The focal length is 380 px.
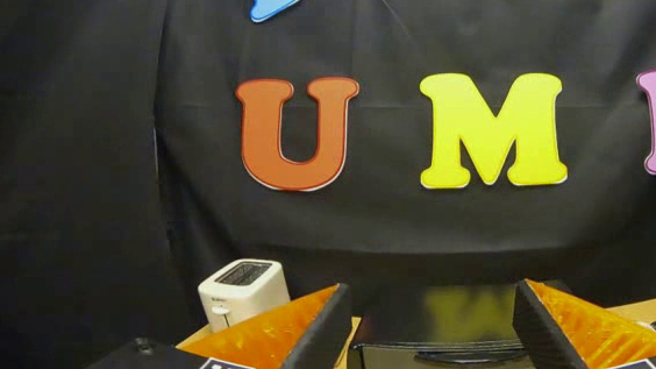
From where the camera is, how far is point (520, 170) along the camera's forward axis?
2.276 feet

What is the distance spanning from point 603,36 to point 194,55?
1004mm

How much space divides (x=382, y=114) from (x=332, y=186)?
0.206 metres

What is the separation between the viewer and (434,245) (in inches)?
29.77

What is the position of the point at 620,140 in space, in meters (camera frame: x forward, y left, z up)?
(0.607, -0.614, 0.087)

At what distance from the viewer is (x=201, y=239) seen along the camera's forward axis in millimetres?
958

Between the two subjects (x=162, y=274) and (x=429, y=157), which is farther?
(x=162, y=274)

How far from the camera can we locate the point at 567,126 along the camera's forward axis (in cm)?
65.3

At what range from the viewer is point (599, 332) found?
0.271 feet

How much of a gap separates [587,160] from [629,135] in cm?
12.1

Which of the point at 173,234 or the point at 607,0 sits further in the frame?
the point at 173,234

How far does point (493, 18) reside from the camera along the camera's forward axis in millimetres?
665

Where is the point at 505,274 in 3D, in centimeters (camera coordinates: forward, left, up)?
(71.7, -36.3, -23.3)

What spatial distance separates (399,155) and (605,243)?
51.8 cm

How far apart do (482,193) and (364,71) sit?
387 millimetres

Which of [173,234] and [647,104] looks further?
[173,234]

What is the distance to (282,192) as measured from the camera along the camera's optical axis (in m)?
0.847

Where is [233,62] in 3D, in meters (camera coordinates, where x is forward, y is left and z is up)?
(0.853, 0.248, 0.321)

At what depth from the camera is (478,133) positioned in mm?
708

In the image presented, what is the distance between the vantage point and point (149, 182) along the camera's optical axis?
3.062 ft

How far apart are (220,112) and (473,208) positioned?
63.9 centimetres
